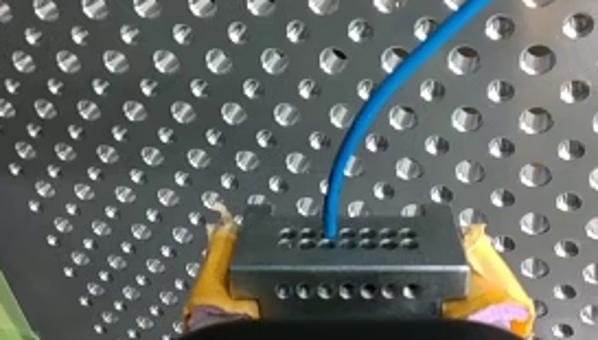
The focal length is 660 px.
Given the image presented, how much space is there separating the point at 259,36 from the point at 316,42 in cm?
1.9

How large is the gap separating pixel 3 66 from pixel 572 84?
202 mm

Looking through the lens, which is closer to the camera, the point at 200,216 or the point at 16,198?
the point at 200,216

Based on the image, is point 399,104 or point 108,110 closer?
point 399,104

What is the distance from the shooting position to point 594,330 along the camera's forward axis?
23.4cm

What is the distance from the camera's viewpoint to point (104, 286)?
321 millimetres

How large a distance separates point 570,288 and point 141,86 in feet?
0.55

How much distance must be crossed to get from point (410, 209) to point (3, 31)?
6.26 inches

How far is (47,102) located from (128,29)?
0.187ft

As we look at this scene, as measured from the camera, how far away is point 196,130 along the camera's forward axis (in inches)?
9.48

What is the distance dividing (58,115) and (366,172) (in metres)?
0.12

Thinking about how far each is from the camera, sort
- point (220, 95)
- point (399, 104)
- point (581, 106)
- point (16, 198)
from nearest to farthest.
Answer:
point (581, 106) < point (399, 104) < point (220, 95) < point (16, 198)

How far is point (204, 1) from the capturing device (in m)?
0.21

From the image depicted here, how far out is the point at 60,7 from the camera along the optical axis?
227 millimetres

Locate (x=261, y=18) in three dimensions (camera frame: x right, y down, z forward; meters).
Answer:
(-0.011, -0.047, 0.203)

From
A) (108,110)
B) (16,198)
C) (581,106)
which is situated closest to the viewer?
(581,106)

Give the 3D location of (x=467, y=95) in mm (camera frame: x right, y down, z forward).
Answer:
(51, -22, 195)

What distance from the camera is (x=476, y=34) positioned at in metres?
0.18

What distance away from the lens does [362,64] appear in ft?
0.66

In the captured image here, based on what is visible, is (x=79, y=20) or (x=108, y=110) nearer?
(x=79, y=20)

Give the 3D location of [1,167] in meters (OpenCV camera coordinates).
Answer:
(-0.127, -0.001, 0.291)

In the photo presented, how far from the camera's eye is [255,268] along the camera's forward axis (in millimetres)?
113

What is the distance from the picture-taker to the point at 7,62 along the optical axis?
251mm
